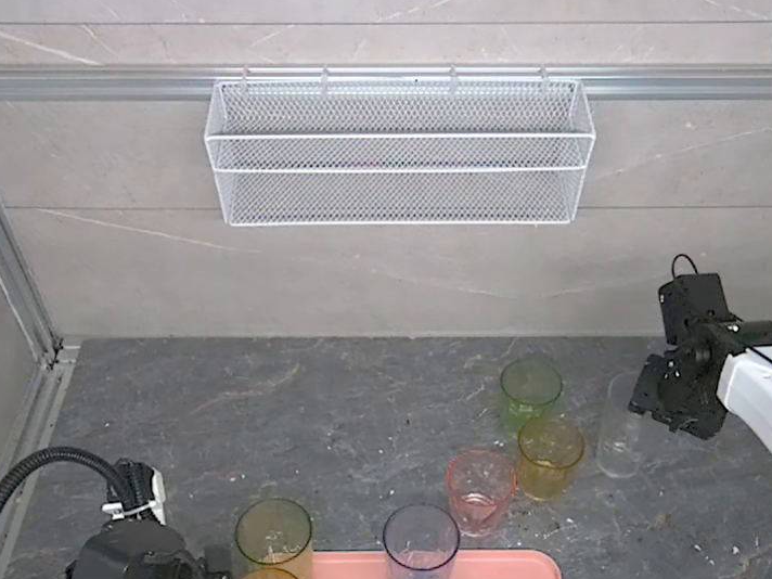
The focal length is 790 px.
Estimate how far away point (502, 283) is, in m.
1.194
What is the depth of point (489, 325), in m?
1.245
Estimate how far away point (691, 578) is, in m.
0.974
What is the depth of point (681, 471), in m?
1.081
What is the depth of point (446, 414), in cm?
114.4
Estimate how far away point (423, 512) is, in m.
0.865
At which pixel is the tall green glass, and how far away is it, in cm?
(264, 530), 87.5 cm
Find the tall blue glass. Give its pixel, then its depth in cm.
(412, 532), 85.3 cm
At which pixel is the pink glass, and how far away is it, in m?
(479, 490), 1.044 m
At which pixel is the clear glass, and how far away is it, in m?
(620, 444), 1.017 m
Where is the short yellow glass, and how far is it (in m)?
(545, 445), 1.042 m
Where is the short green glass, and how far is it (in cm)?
(531, 387), 109.7 cm
